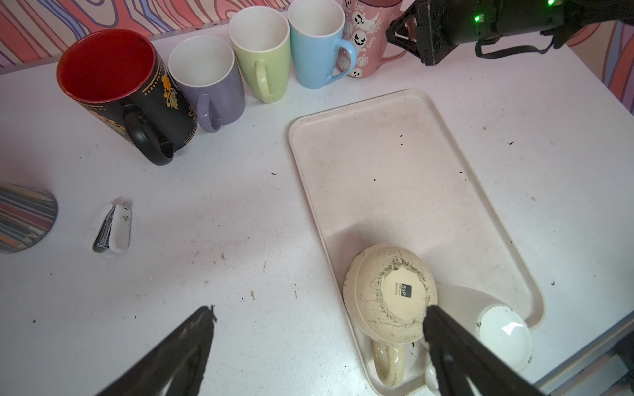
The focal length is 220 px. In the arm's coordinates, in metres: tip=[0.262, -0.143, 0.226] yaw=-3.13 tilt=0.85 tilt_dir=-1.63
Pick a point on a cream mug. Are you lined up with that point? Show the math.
Cream mug: at (388, 283)
Spot straight below the gripper: (304, 300)
Offset right in the picture ≈ 0.081 m
Offset up in the picture ≈ 0.016 m
Picture right, in the arm's axes = (cos(yaw), sin(yaw)) = (cos(-3.13), sin(-3.13)) = (-1.000, -0.012)
Picture up, in the arm's axes = (-sin(yaw), cos(yaw)) = (0.012, -1.000)
Move = offset right × picture right + offset up × picture up = 0.081 × (-1.000, -0.012) + 0.016 × (0.012, -1.000) = (-0.081, -0.017) m
Target = tip + move = (0.262, -0.143) + (-0.081, -0.017) = (0.181, -0.160) m
Distance to move = √((-0.081)² + (-0.017)²) = 0.083 m
Lined up (within 0.02 m)? 0.083 ≥ 0.02, so no
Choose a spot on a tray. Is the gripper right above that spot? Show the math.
Tray: at (393, 187)
Spot straight below the gripper: (304, 300)
Offset right in the picture ≈ 0.137 m
Offset up in the picture ≈ 0.151 m
Picture right, in the arm's axes = (cos(yaw), sin(yaw)) = (cos(-3.13), sin(-3.13)) = (-1.000, -0.012)
Picture up, in the arm's axes = (-sin(yaw), cos(yaw)) = (0.012, -1.000)
Move = offset right × picture right + offset up × picture up = 0.137 × (-1.000, -0.012) + 0.151 × (0.012, -1.000) = (-0.135, -0.153) m
Target = tip + move = (0.262, -0.143) + (-0.135, -0.153) = (0.127, -0.296) m
Distance to move = √((-0.135)² + (-0.153)²) = 0.204 m
Lined up (within 0.02 m)? 0.204 ≥ 0.02, so no
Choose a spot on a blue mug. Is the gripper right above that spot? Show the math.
Blue mug: at (315, 17)
Spot straight below the gripper: (304, 300)
Offset right in the picture ≈ 0.009 m
Offset up in the picture ≈ 0.383 m
Picture right, in the arm's axes = (cos(yaw), sin(yaw)) = (cos(-3.13), sin(-3.13)) = (-1.000, -0.012)
Picture up, in the arm's axes = (-sin(yaw), cos(yaw)) = (0.012, -1.000)
Move = offset right × picture right + offset up × picture up = 0.009 × (-1.000, -0.012) + 0.383 × (0.012, -1.000) = (-0.004, -0.383) m
Target = tip + move = (0.262, -0.143) + (-0.004, -0.383) = (0.258, -0.526) m
Distance to move = √((-0.004)² + (-0.383)²) = 0.383 m
Lined up (within 0.02 m)? 0.383 ≥ 0.02, so no
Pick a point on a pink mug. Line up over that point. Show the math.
Pink mug: at (370, 15)
Spot straight below the gripper: (304, 300)
Offset right in the picture ≈ 0.087 m
Offset up in the picture ≈ 0.355 m
Picture right, in the arm's axes = (cos(yaw), sin(yaw)) = (cos(-3.13), sin(-3.13)) = (-1.000, -0.012)
Picture up, in the arm's axes = (-sin(yaw), cos(yaw)) = (0.012, -1.000)
Move = offset right × picture right + offset up × picture up = 0.087 × (-1.000, -0.012) + 0.355 × (0.012, -1.000) = (-0.083, -0.356) m
Target = tip + move = (0.262, -0.143) + (-0.083, -0.356) = (0.179, -0.499) m
Distance to move = √((-0.083)² + (-0.356)²) = 0.366 m
Lined up before moving (within 0.02 m)? 0.366 ≥ 0.02, so no
